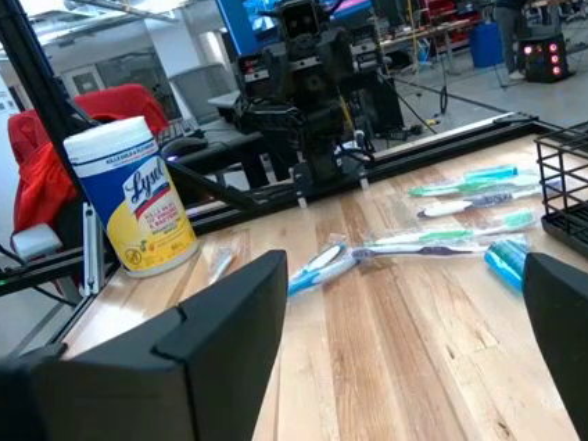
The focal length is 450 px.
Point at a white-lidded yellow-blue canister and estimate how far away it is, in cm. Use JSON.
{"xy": [118, 164], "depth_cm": 58.9}
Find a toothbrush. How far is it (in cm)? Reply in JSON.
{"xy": [519, 219], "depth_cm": 50.4}
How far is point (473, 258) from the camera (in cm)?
46.1
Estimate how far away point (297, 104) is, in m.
0.695
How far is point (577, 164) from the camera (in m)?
0.612
